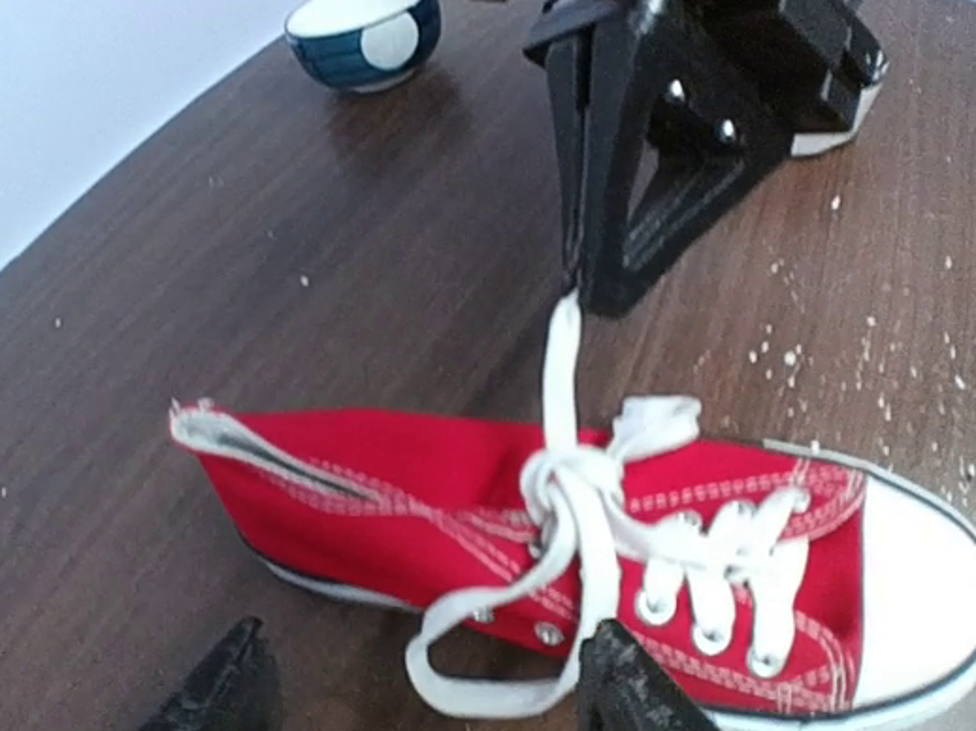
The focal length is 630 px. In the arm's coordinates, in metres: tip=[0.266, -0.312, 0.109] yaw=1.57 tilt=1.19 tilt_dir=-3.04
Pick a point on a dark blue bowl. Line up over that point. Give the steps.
Dark blue bowl: at (360, 36)
Spot straight below the gripper: (511, 721)
Error right in the image ≈ -0.054 m
Error up in the image ≈ 0.372 m
Image right, in the arm's axes = (cos(yaw), sin(yaw)) = (cos(1.57), sin(1.57)) = (0.001, 1.000)
Image up, in the arm's axes = (-sin(yaw), cos(yaw)) = (-1.000, 0.001)
Move = error right * image right + error up * image up = -0.054 * (0.001, 1.000) + 0.372 * (-1.000, 0.001) = (-0.372, -0.054) m
Goal = tip + move = (0.266, -0.312) + (-0.372, -0.054) = (-0.106, -0.366) m
Length of the move = sqrt((-0.372)^2 + (-0.054)^2) = 0.376 m
Already lined up (within 0.02 m)? 0.376 >= 0.02, so no
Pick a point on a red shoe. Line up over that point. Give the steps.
Red shoe: at (816, 598)
Spot straight below the gripper: (511, 721)
Error right in the image ≈ 0.085 m
Error up in the image ≈ 0.013 m
Image right, in the arm's axes = (cos(yaw), sin(yaw)) = (cos(1.57), sin(1.57)) = (0.001, 1.000)
Image up, in the arm's axes = (-sin(yaw), cos(yaw)) = (-1.000, 0.001)
Move = error right * image right + error up * image up = 0.085 * (0.001, 1.000) + 0.013 * (-1.000, 0.001) = (-0.013, 0.085) m
Goal = tip + move = (0.266, -0.312) + (-0.013, 0.085) = (0.253, -0.227) m
Length of the move = sqrt((-0.013)^2 + 0.085^2) = 0.086 m
Already lined up (within 0.02 m)? 0.086 >= 0.02, so no
